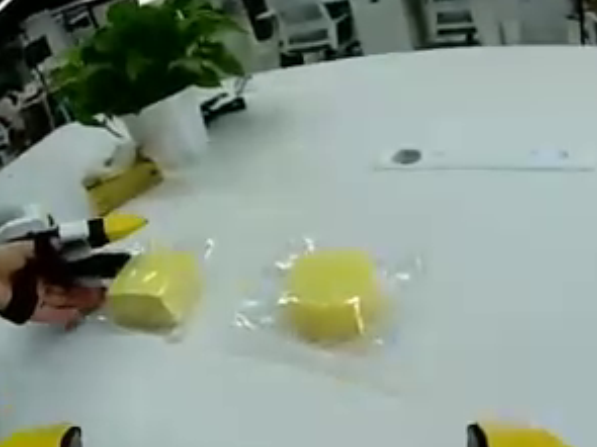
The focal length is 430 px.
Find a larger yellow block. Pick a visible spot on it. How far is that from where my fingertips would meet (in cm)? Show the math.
Where the fingertips would meet: at (309, 417), depth ≈ 12.8 cm
Larger yellow block: at (332, 300), depth ≈ 33.2 cm
Ahead = object depth - fingertip depth = 33.2 - 12.8 = 20.4 cm
Right of the fingertips ≈ 3.5 cm
Down from the fingertips ≈ -1.0 cm
Straight-line distance = sqrt(ahead^2 + right^2 + down^2) = sqrt(20.4^2 + 3.5^2 + (-1.0)^2) = 20.7 cm
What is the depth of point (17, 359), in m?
0.453
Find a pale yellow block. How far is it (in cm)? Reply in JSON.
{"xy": [152, 296], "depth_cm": 40.6}
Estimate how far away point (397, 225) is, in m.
0.440
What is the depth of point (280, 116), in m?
0.834
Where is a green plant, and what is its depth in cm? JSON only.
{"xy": [156, 49], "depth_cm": 66.2}
